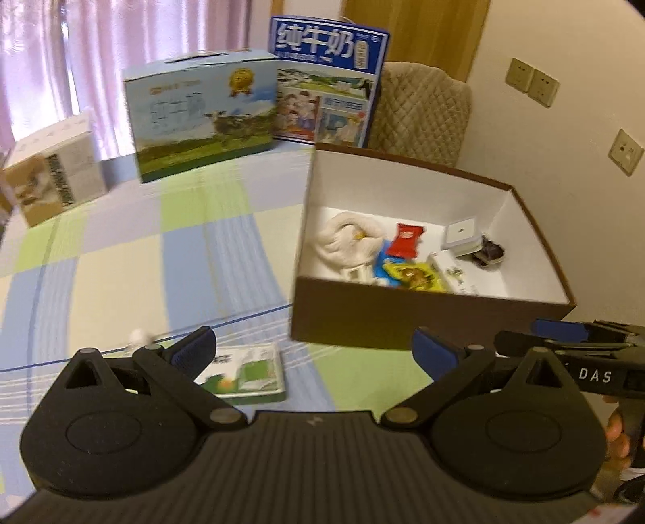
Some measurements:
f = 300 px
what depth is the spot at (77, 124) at That's 36.8 centimeters.
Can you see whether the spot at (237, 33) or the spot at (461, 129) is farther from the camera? It would be the spot at (237, 33).
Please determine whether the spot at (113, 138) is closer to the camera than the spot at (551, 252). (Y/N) N.
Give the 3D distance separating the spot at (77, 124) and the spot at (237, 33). Roughly 102.2 centimeters in a straight line.
